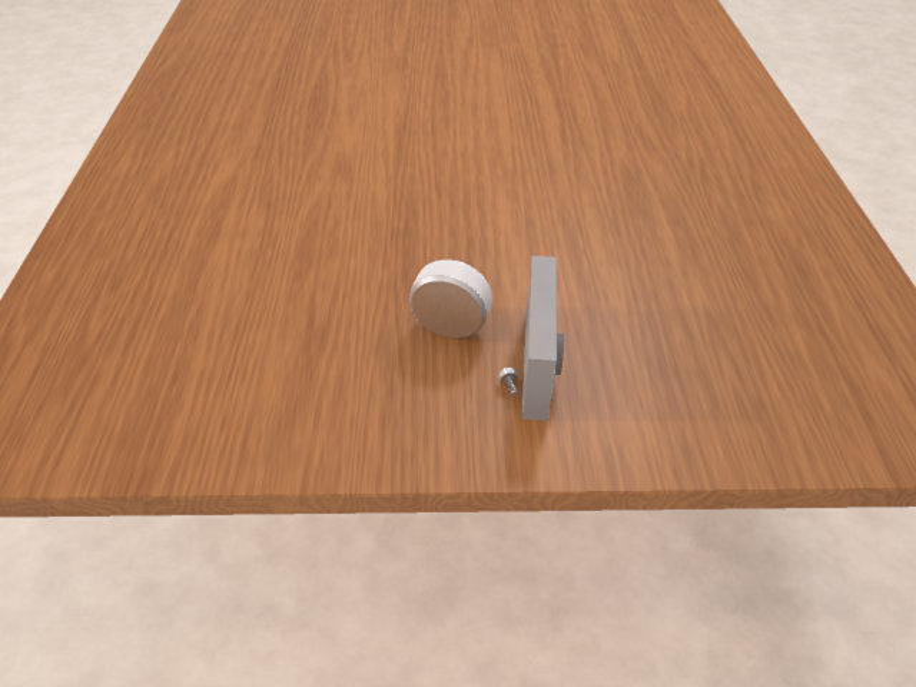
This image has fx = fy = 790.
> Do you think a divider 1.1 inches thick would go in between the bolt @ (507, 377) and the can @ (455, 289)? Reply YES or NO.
YES
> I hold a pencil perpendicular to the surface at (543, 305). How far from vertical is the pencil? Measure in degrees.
0°
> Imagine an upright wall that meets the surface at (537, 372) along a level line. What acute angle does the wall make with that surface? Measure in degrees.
0°
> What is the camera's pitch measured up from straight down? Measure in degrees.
46°
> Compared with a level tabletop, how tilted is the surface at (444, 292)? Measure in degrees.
90°
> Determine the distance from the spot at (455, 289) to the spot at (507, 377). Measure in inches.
4.1 inches
